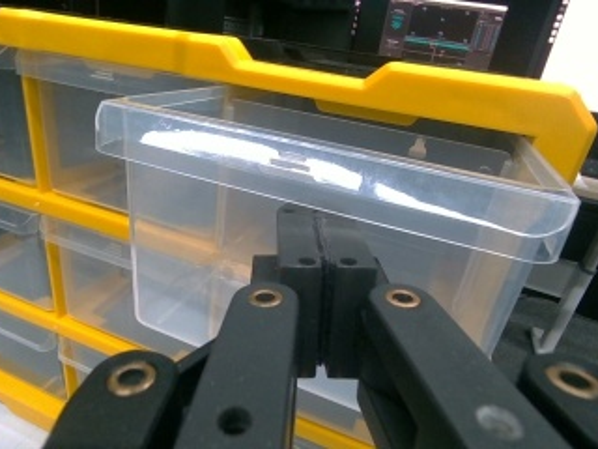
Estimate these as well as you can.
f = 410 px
Point to a monitor.
x=443, y=28
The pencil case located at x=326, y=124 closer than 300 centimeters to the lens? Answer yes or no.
can't see any pencil case
